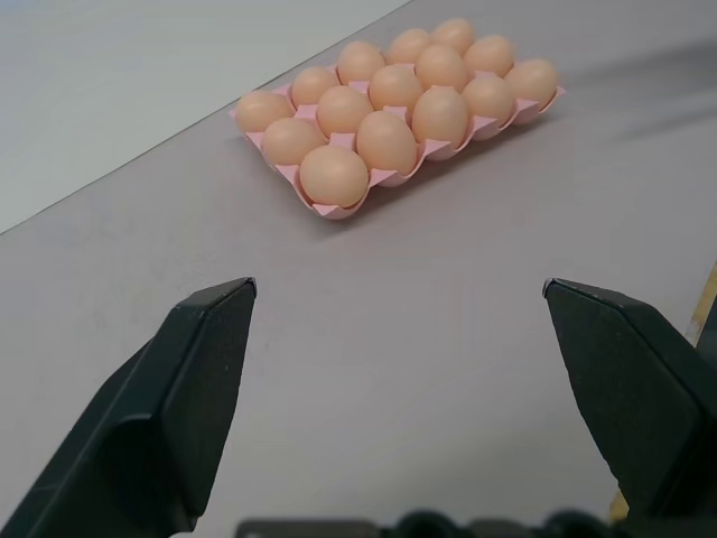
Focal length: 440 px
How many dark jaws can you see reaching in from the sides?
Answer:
There are two dark jaws.
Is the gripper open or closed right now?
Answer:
The gripper is open.
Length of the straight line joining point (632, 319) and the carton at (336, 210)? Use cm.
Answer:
22.3
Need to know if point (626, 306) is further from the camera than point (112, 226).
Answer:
nope
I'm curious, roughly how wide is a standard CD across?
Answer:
A standard CD is about 12 centimetres across.
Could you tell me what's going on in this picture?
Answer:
A pink tray filled with light brown eggs sits on a plain grey surface, with a robot gripper's dark fingers in the foreground.
